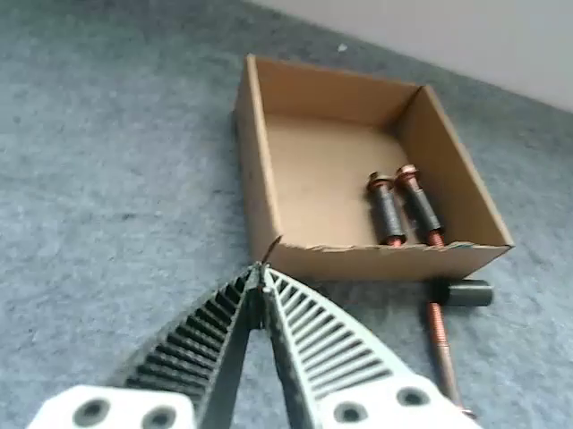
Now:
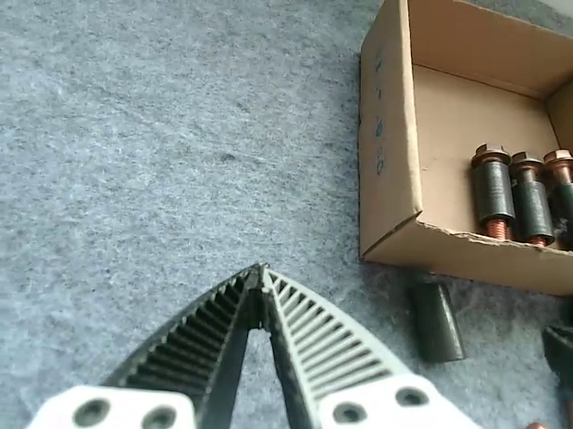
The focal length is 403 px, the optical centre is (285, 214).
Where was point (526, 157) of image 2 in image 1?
[374, 176]
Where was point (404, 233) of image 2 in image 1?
[276, 254]
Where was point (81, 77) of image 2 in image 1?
out of view
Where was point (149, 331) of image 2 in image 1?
[76, 373]
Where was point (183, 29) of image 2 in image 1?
[73, 113]
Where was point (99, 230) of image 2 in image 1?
[18, 297]
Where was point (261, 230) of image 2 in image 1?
[166, 271]
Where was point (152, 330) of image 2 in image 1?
[77, 373]
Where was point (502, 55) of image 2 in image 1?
[346, 100]
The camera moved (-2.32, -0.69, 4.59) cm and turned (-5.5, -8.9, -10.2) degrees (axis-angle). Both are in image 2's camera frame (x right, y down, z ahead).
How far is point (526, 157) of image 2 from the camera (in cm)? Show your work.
In image 1: (374, 176)
Lens distortion: small
Corrected for the turn = (374, 176) rotated by (5.5, 8.9, 10.2) degrees = (453, 157)
Disparity in x = 453 - 526 = -73 px
Pixels from centre = 453 - 285 = 168 px
Depth = (focal length * move right - pixels from centre * move ahead) / disparity = (403 * (-2.32) - 168 * 4.59) / (-73) = (-934.96 - 771.12) / (-73) = -1706.08 / (-73) = 23.4 cm
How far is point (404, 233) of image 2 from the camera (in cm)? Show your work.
In image 1: (276, 254)
Lens distortion: small
Corrected for the turn = (276, 254) rotated by (5.5, 8.9, 10.2) degrees = (335, 219)
Disparity in x = 335 - 404 = -69 px
Pixels from centre = 335 - 285 = 50 px
Depth = (focal length * move right - pixels from centre * move ahead) / disparity = (403 * (-2.32) - 50 * 4.59) / (-69) = (-934.96 - 229.5) / (-69) = -1164.46 / (-69) = 16.9 cm
